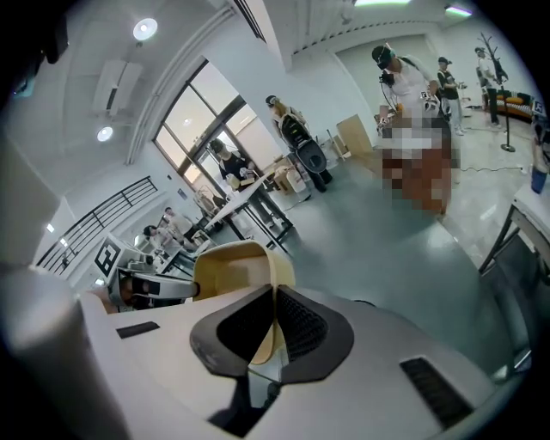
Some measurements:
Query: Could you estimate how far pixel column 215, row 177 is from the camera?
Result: 396 centimetres.
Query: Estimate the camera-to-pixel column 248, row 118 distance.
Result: 292 centimetres.
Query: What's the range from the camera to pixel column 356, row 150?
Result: 268 centimetres.
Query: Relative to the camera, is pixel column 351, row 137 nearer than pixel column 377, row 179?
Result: No.
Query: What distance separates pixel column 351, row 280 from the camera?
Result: 77 centimetres.
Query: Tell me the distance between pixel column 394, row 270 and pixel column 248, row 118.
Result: 412 centimetres.
